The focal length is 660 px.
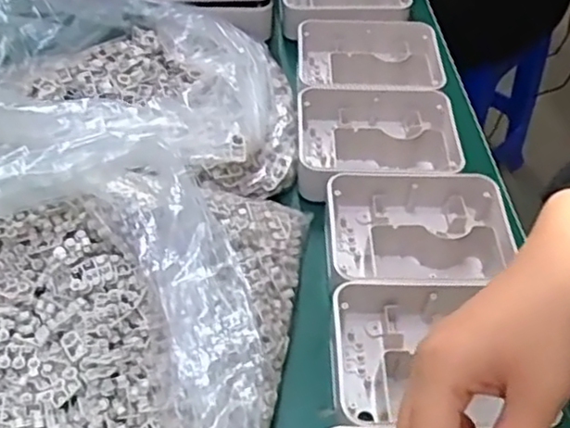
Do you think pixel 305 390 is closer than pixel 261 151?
Yes

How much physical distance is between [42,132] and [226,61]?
16.4 cm

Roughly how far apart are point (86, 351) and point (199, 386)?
8.7 centimetres

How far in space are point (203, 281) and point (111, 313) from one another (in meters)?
0.070

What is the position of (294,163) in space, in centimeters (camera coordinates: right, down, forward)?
(0.7, -4.0, 52.8)

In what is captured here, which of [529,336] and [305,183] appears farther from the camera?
[305,183]

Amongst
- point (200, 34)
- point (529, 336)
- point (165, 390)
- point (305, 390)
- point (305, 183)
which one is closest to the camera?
point (529, 336)

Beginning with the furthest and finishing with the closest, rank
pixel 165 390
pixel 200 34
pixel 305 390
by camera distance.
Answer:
pixel 200 34 > pixel 305 390 > pixel 165 390

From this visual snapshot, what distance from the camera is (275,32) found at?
662 millimetres

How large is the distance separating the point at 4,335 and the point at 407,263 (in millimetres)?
280

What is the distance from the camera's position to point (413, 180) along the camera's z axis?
50.4 cm

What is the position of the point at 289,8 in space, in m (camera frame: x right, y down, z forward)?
(0.004, -0.199, 0.642)

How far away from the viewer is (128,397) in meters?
0.388

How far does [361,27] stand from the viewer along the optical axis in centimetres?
62.6

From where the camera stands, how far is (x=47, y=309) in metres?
0.429

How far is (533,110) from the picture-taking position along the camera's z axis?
1367mm

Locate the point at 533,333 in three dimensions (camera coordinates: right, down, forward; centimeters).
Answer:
(9.9, 4.8, 27.0)

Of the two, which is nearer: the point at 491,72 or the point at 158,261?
the point at 158,261

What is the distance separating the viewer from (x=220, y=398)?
353 mm

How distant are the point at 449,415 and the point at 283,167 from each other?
287mm

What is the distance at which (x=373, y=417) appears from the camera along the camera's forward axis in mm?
417

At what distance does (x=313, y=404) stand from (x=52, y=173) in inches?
8.50

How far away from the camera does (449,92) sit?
1.853 feet
